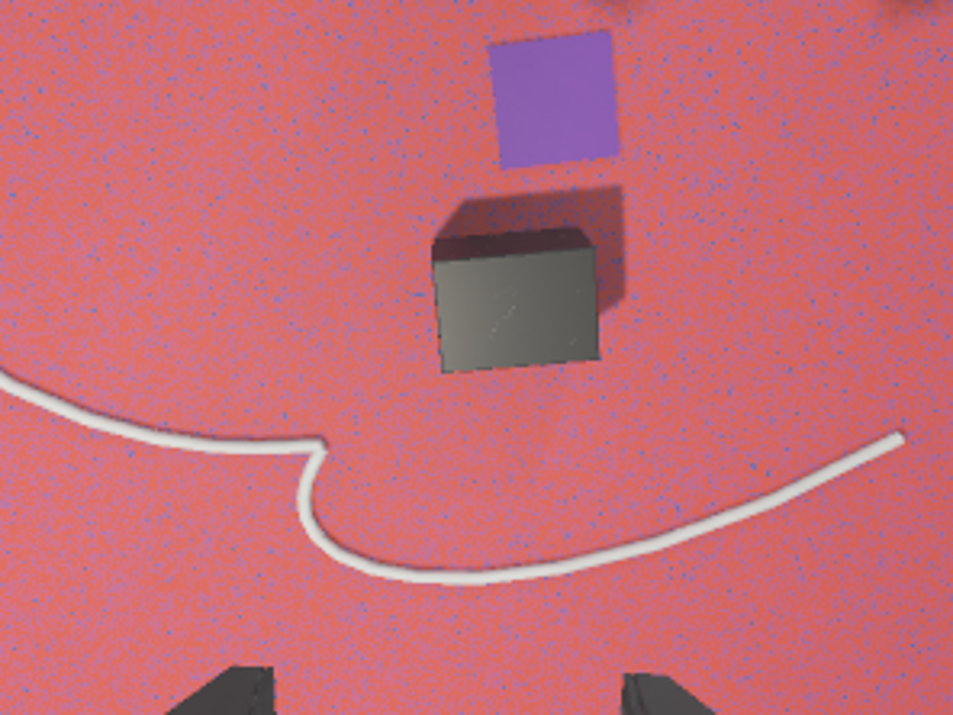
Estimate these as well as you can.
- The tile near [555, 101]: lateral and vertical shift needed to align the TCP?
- 43 mm to the right, 79 mm up
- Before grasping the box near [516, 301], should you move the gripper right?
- yes
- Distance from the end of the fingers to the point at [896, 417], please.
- around 380 mm
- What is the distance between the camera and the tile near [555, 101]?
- around 447 mm
